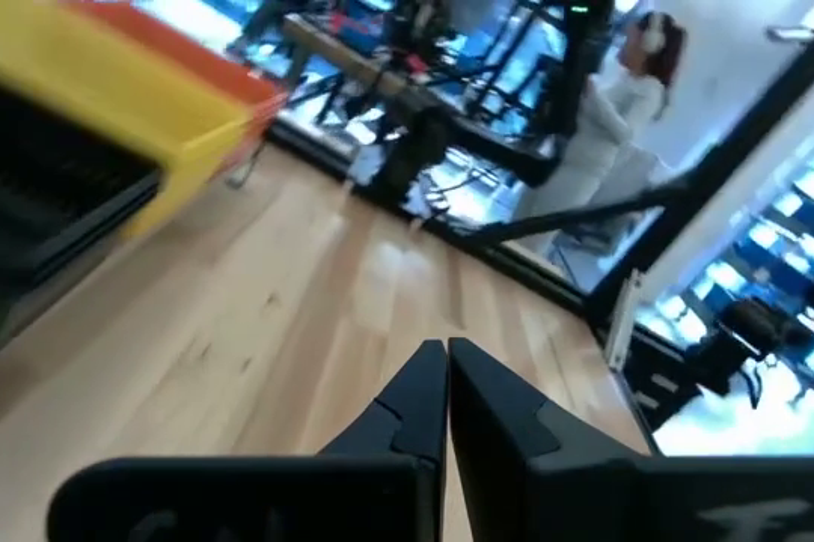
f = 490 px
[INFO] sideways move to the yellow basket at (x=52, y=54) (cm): 24.4 left
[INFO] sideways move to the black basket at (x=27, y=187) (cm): 19.6 left
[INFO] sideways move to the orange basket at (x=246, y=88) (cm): 13.5 left
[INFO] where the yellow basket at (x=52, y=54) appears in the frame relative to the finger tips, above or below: above
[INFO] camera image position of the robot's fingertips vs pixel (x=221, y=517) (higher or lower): higher
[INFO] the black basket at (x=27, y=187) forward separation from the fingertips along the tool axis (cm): 14.4
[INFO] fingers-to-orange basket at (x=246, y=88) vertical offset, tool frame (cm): 6.4 up
